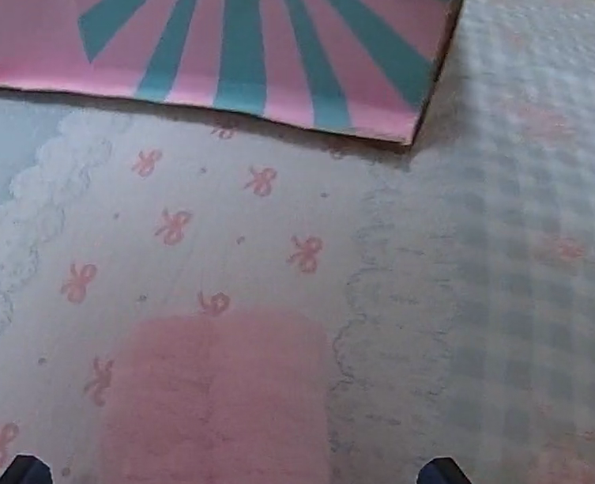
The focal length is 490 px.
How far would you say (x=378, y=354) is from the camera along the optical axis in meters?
0.149

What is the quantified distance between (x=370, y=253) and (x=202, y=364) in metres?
0.087

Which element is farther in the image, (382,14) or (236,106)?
(236,106)

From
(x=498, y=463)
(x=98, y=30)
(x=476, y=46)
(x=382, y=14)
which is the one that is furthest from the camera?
(x=476, y=46)

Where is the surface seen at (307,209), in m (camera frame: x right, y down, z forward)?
(0.004, -0.012, 0.184)

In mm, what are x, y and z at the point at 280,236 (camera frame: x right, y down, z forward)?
(-6, -2, 175)

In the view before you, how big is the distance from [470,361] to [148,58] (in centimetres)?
17.4

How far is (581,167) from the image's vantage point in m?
0.223

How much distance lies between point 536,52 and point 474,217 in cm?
19.7

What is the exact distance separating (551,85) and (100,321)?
290 mm

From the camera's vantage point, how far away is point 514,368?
15.0cm

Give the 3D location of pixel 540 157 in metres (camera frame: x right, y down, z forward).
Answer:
(0.122, -0.046, 0.222)

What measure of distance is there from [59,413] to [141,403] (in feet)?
0.159

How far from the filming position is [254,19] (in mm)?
173

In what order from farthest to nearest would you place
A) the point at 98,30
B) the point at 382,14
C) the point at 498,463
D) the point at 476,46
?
the point at 476,46 > the point at 98,30 > the point at 382,14 > the point at 498,463

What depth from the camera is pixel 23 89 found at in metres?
0.215

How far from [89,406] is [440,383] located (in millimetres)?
108

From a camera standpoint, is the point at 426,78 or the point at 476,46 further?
the point at 476,46

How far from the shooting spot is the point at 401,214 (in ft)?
0.612

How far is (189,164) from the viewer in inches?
7.65

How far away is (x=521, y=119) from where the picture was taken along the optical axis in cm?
24.1

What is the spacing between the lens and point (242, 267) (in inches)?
6.49

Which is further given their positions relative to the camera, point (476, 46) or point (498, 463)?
point (476, 46)
